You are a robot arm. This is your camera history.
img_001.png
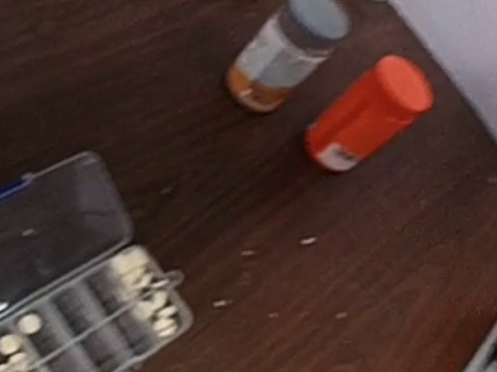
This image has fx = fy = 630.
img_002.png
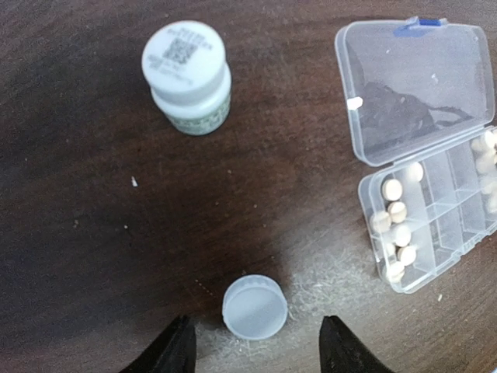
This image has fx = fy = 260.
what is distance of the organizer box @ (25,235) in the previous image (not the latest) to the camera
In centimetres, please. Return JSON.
{"answer_cm": 36.2}
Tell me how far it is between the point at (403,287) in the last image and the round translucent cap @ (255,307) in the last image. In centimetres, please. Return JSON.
{"answer_cm": 8.0}
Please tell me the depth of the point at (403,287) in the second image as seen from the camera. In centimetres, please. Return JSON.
{"answer_cm": 11.8}
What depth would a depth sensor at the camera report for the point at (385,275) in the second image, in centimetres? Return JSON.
{"answer_cm": 12.7}
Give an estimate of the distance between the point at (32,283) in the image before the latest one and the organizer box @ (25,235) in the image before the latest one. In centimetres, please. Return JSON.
{"answer_cm": 3.0}
